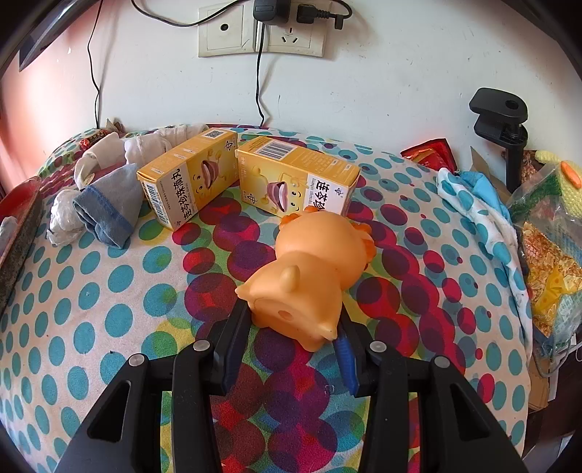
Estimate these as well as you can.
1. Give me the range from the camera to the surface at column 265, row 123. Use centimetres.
Roughly 27.9 cm.
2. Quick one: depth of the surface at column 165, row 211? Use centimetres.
Roughly 13.9 cm.
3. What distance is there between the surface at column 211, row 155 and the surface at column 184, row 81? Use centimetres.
Roughly 21.3 cm.
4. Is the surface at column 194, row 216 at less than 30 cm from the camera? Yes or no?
Yes.
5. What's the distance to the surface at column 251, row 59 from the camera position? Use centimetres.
Roughly 20.7 cm.
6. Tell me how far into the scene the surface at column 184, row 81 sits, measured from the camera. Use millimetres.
Roughly 234 mm.
